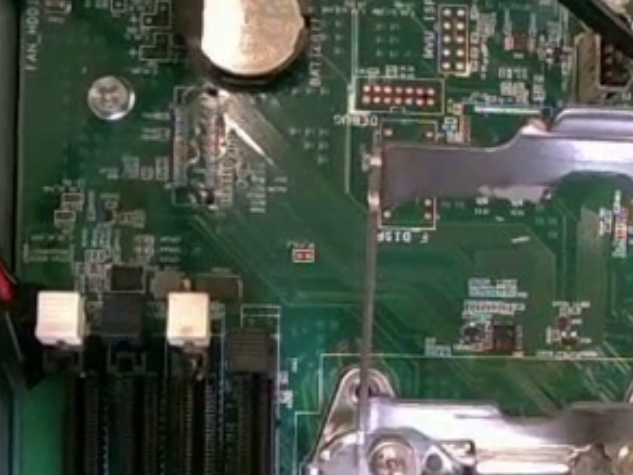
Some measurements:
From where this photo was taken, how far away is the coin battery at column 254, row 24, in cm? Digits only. 16.0
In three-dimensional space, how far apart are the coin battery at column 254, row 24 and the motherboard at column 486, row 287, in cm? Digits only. 6.3
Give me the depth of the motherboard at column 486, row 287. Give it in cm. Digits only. 15.8
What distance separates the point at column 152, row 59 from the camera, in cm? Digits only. 16.5
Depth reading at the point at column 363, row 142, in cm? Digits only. 16.2
